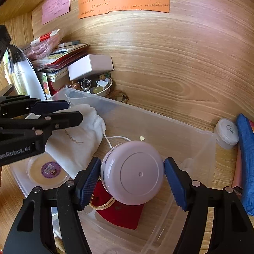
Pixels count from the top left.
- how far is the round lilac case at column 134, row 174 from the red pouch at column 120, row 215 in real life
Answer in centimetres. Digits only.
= 6.2
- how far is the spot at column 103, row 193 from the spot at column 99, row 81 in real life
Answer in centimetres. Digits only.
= 21.0
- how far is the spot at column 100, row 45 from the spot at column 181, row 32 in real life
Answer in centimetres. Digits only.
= 17.6
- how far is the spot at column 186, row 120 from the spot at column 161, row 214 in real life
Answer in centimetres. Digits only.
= 20.0
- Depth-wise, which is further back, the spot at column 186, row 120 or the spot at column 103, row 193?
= spot at column 186, row 120
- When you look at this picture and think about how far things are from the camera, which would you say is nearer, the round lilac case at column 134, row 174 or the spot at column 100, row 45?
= round lilac case at column 134, row 174
